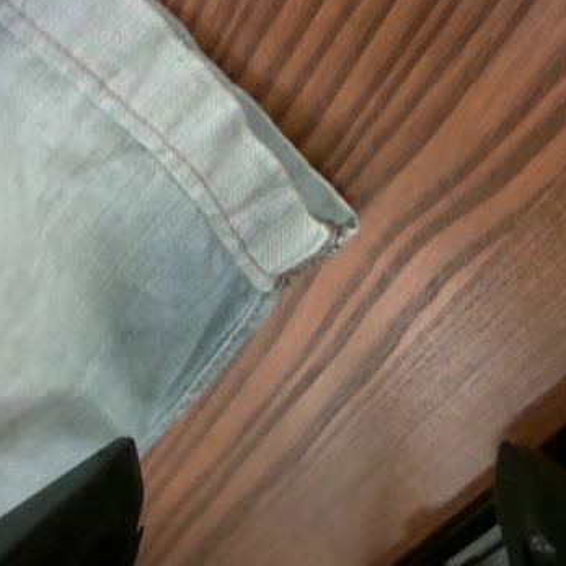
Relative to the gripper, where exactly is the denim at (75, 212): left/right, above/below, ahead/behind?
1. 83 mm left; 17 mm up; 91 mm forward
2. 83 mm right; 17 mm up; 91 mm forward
1
